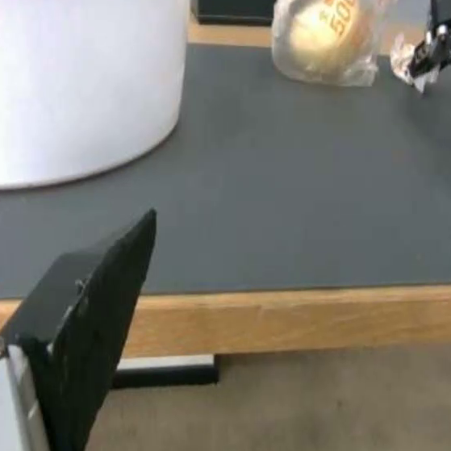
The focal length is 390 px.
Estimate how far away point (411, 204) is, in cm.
23.5
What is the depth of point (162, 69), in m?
0.234
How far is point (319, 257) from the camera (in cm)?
18.9
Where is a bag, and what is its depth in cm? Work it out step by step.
Location: (330, 14)
Opposite edges: (276, 2), (382, 32)
Span in the image = sqrt((382 - 276)^2 + (32 - 2)^2) = 110 px
True span: about 11.1 cm
Depth = focal length * true span / span in the image = 390 * 11.1 / 110 = 39.4 cm
